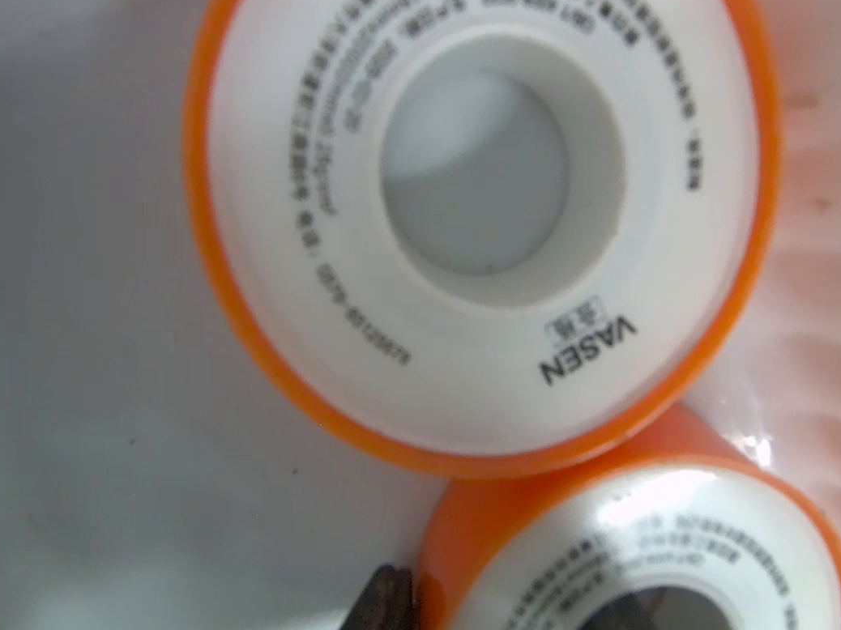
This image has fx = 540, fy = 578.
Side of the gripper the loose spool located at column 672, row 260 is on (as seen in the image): right
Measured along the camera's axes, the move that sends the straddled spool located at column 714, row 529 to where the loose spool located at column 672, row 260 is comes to 0.3in to the left, 1.3in up and 0.1in back.
